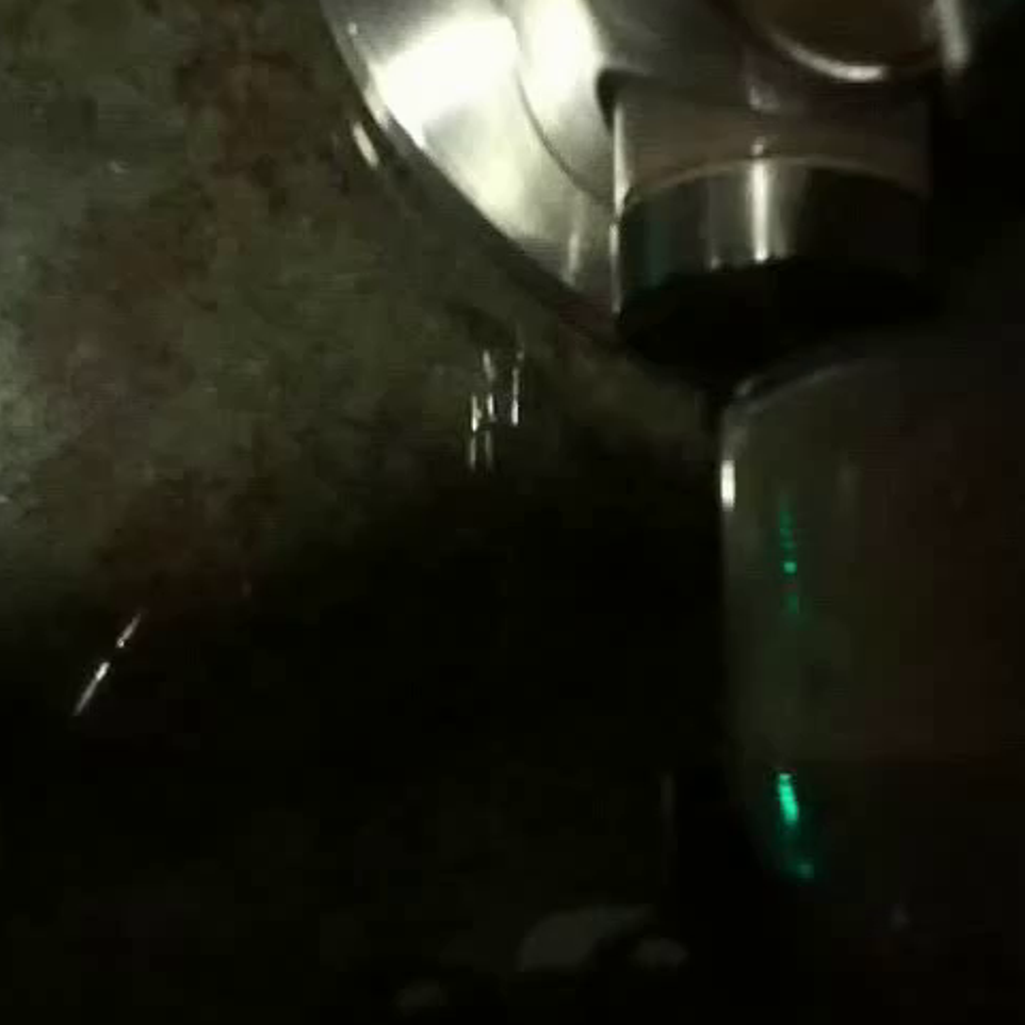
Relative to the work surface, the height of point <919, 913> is 15 centimetres.
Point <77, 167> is 0 centimetres above the work surface.
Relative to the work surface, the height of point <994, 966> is 16 centimetres.
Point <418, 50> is 2 centimetres above the work surface.
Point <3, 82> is 0 centimetres above the work surface.
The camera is 28 centimetres above the work surface.
